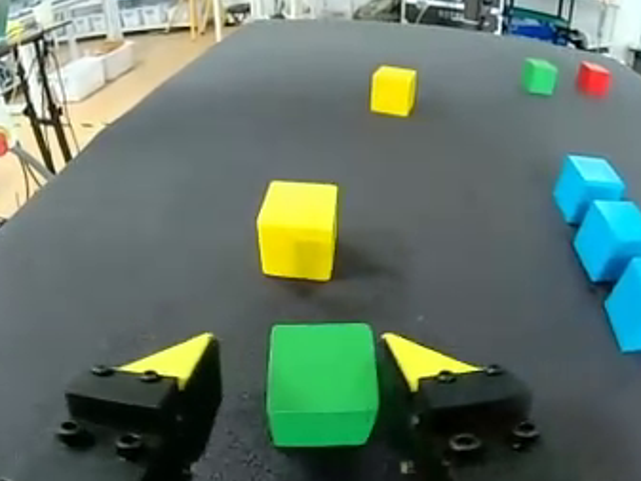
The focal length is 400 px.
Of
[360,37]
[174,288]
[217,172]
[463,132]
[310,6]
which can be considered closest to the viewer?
[174,288]

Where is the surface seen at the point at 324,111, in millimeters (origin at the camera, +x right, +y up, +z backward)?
(3, 102, -307)

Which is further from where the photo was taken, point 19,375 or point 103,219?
point 103,219

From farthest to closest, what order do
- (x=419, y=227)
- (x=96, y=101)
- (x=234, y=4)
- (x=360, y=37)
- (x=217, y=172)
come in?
(x=234, y=4)
(x=96, y=101)
(x=360, y=37)
(x=217, y=172)
(x=419, y=227)

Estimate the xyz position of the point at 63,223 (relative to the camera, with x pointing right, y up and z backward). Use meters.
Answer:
(-0.148, 0.006, -0.199)

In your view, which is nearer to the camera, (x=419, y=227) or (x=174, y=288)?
(x=174, y=288)

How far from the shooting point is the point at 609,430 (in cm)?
10.9

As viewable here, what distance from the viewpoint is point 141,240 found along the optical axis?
0.191m

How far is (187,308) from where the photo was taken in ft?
0.522

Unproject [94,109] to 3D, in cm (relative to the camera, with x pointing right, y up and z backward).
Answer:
(-149.2, 82.8, -224.1)

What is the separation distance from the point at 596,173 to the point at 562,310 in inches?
3.46

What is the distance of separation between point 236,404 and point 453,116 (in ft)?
0.892

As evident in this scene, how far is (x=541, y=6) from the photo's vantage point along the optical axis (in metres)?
3.172

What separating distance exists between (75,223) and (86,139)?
2151 mm

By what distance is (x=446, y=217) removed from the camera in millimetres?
206

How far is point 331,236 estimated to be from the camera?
0.156 m

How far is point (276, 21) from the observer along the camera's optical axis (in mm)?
582

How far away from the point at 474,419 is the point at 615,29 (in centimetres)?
518.1

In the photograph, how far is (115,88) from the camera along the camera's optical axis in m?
2.508

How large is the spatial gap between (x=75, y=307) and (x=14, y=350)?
1.46 inches

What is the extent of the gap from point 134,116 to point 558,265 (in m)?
0.331

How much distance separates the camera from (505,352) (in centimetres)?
14.1

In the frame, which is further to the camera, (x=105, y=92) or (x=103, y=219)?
(x=105, y=92)
